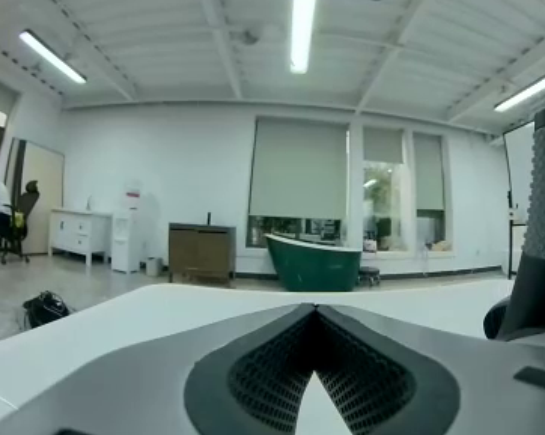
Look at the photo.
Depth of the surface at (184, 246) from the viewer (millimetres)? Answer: About 2864 millimetres
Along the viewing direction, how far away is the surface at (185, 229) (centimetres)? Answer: About 286 centimetres
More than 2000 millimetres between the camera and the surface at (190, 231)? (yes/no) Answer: Yes
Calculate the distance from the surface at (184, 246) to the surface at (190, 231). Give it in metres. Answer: About 0.21 metres
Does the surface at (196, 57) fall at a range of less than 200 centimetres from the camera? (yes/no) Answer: No
